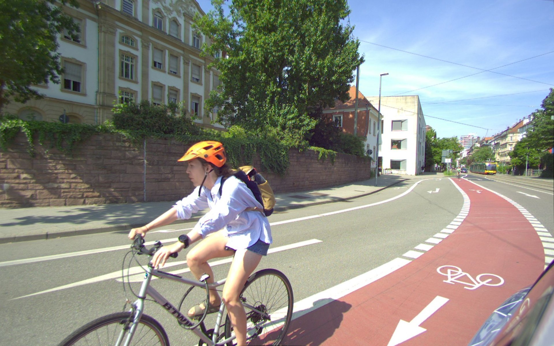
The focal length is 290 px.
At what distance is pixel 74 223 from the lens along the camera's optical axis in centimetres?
699

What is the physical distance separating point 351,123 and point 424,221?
26.0 meters

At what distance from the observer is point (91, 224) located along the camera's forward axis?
6896mm

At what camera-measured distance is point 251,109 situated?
19425 mm

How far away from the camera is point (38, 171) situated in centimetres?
877

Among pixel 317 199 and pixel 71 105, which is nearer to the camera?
pixel 317 199

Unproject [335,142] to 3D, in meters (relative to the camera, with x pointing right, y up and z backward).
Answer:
(5.33, 2.23, -24.53)

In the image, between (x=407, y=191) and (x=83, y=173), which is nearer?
(x=83, y=173)

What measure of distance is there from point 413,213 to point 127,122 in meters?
10.7

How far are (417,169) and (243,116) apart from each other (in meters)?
37.7

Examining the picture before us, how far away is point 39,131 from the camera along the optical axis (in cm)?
865

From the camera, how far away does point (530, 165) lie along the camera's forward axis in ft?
222

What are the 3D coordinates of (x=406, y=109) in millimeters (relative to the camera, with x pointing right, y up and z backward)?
(23610, 10317, -50775)

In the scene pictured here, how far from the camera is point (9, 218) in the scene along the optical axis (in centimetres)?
723

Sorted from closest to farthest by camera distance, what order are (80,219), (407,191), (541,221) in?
(80,219), (541,221), (407,191)

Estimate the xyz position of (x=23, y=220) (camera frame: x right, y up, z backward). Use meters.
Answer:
(-6.24, -1.21, -7.16)

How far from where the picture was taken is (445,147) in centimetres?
7707

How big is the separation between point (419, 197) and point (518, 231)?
849 cm

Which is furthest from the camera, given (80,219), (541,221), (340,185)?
(340,185)

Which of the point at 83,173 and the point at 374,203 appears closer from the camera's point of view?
the point at 83,173

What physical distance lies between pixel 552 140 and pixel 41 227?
64241mm

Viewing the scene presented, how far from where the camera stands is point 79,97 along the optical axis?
86.6ft

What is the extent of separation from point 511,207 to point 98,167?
15.6m
